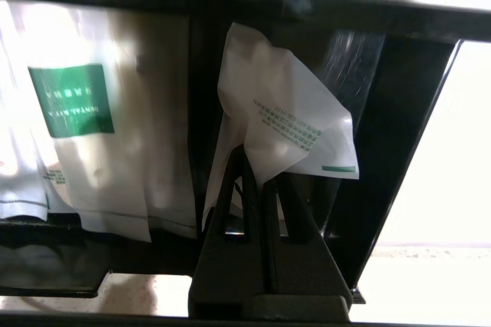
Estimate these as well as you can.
The width across the green label at <70, 87> works out to 2.5 cm.
